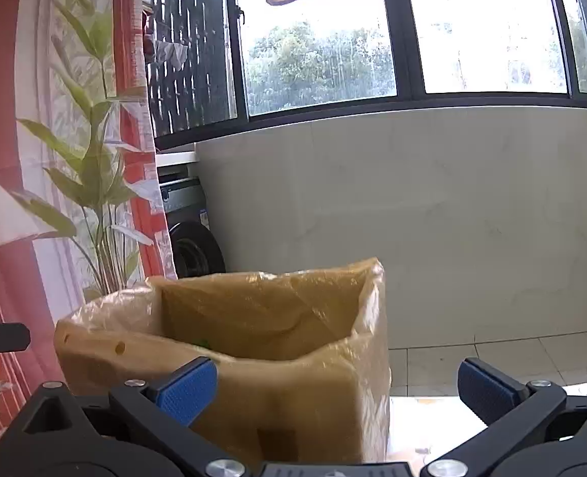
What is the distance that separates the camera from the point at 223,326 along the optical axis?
1.484 feet

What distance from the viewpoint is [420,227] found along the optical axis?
1.41m

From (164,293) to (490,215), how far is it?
1.27 m

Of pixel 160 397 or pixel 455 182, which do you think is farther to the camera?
pixel 455 182

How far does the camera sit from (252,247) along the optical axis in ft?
5.26

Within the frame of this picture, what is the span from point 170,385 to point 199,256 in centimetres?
138.3

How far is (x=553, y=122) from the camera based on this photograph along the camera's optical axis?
1.17 meters

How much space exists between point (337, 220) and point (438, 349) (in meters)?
0.70

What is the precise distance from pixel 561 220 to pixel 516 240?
222 millimetres

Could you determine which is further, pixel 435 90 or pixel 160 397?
pixel 435 90

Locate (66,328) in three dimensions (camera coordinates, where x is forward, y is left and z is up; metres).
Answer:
(0.304, 0.218, -0.079)

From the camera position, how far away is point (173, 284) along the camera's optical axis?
0.47 metres

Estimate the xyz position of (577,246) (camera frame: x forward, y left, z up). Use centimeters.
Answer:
(123.5, -115.6, -1.1)

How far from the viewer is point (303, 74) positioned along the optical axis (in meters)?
1.56

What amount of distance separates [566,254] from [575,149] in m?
0.44

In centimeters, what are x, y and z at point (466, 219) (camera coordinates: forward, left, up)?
(135.4, -66.5, 8.2)

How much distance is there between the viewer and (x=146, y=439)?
0.07 metres

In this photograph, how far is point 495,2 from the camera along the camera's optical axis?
124.0cm

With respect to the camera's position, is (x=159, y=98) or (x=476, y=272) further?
(x=159, y=98)

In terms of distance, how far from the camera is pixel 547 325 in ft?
4.40

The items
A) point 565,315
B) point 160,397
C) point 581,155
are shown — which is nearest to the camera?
point 160,397

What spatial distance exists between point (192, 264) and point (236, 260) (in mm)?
249

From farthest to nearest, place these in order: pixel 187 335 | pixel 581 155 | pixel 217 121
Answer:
1. pixel 217 121
2. pixel 581 155
3. pixel 187 335
